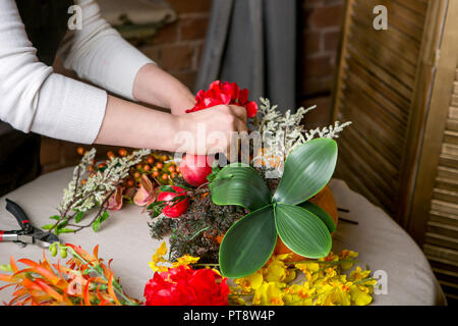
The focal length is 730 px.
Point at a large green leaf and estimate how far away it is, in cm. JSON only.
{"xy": [248, 243], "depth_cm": 113.6}
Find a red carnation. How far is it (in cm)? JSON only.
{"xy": [186, 288], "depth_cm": 105.1}
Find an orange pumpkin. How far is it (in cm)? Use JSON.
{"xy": [317, 200], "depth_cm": 123.9}
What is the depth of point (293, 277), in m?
1.201
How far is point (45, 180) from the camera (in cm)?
149.1
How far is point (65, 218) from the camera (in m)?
1.333
